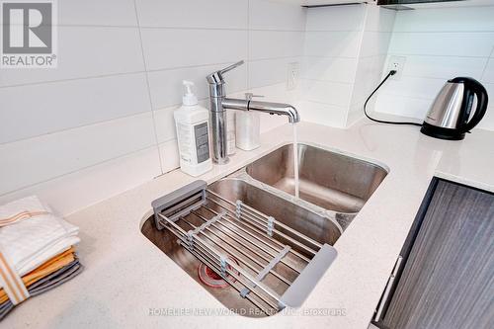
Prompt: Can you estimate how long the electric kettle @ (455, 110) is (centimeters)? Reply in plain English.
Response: End to end, the electric kettle @ (455, 110) spans about 23.0 cm.

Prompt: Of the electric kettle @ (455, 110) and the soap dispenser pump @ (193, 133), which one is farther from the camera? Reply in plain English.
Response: Of the soap dispenser pump @ (193, 133) and the electric kettle @ (455, 110), the one farther from the camera is the electric kettle.

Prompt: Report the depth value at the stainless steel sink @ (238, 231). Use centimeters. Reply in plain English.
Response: In camera coordinates, the stainless steel sink @ (238, 231) has a depth of 72.5 cm.

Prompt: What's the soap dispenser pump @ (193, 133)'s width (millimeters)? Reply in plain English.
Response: The real width of the soap dispenser pump @ (193, 133) is roughly 79 mm.

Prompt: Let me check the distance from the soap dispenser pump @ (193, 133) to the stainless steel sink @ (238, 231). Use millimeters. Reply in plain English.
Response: The straight-line distance between the soap dispenser pump @ (193, 133) and the stainless steel sink @ (238, 231) is 262 mm.

